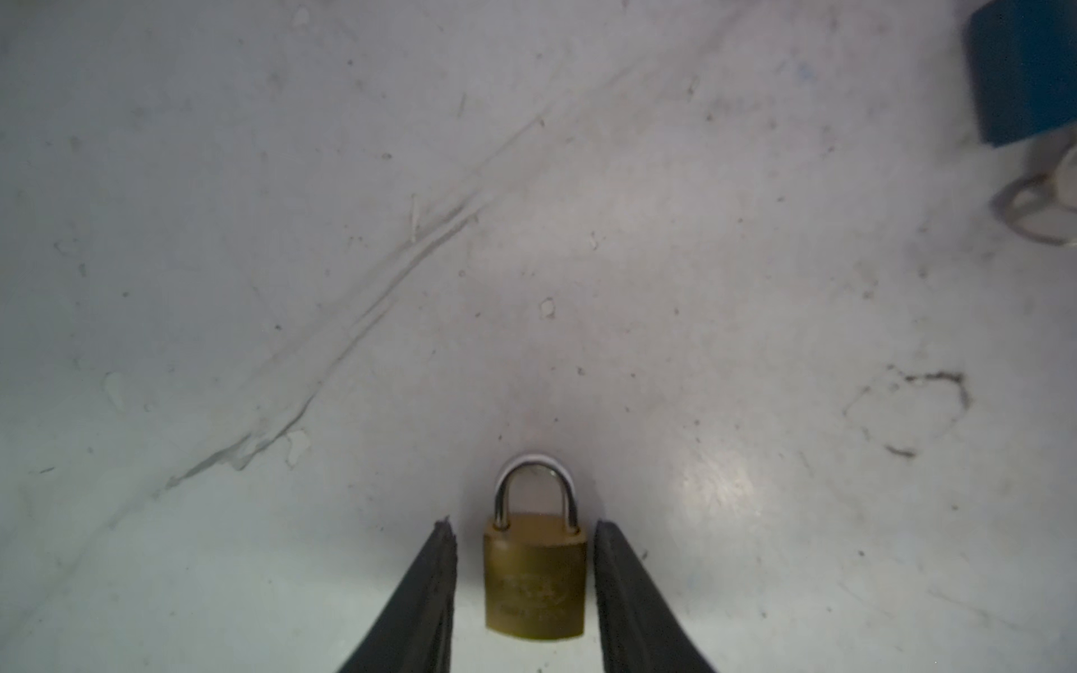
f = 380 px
- the brass padlock at (x=533, y=545) width, estimated (centimetres): 2.5
- the brass padlock at (x=533, y=545) z distance from camera (centimetres): 8.9
